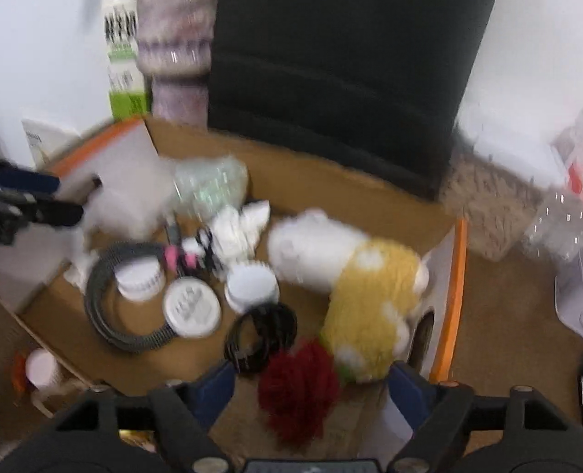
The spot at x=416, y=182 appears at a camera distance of 29.9 centimetres.
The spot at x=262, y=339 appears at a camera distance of 21.9 centimetres.
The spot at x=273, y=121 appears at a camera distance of 34.1 centimetres.
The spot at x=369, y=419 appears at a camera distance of 19.2 centimetres.
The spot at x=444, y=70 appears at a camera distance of 22.5 centimetres.
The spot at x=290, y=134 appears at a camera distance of 34.0 centimetres.
